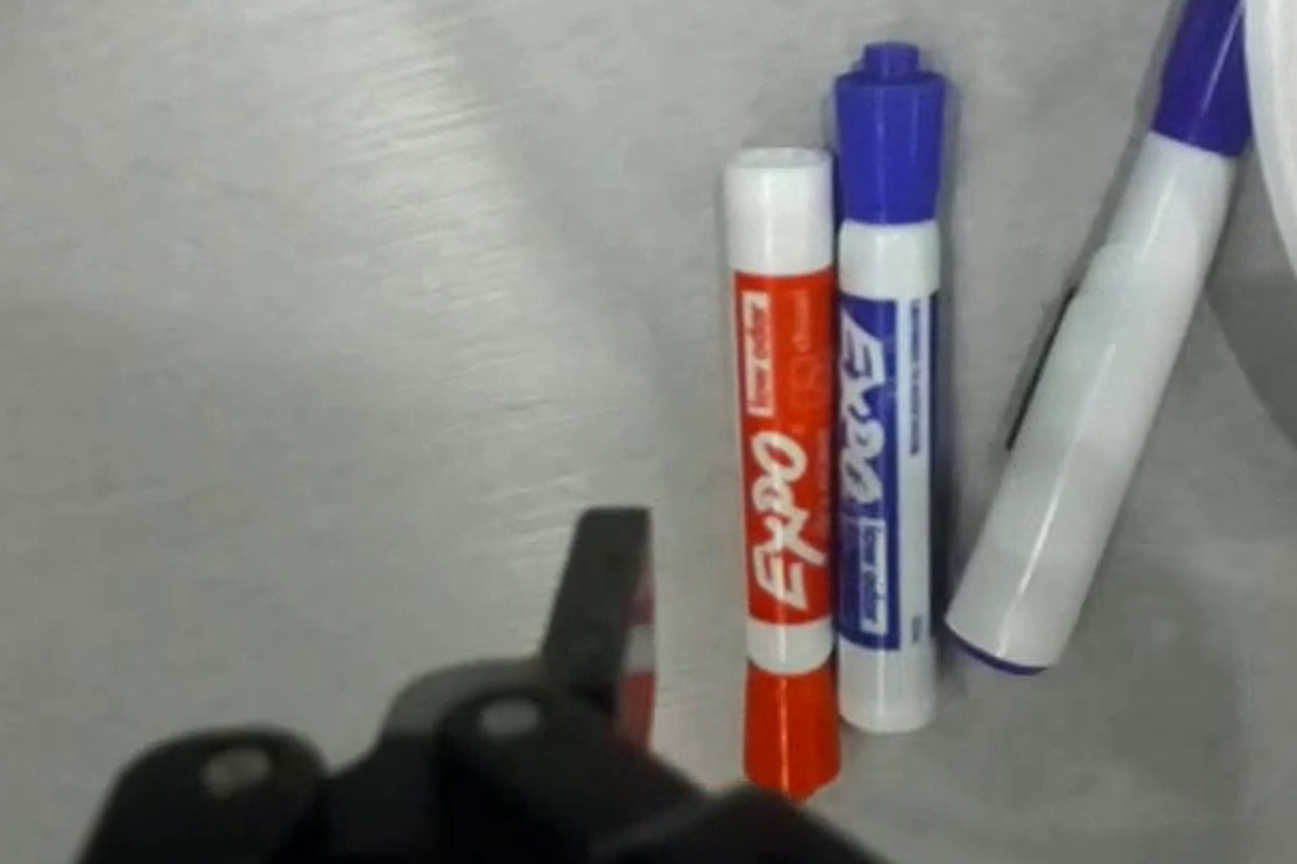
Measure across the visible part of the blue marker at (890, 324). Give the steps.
Physical span: about 12.2 cm
Opposite edges: (890, 43), (890, 730)
Span in the image = 730 - 43 = 687 px
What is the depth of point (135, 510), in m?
0.299
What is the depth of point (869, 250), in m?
0.253
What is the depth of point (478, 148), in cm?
27.2
